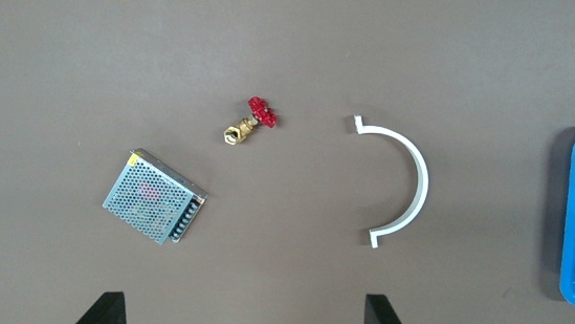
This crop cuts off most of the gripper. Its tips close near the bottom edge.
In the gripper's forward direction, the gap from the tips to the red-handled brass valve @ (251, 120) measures 0.44m.
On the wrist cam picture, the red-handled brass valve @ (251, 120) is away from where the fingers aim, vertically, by 0.09m up.
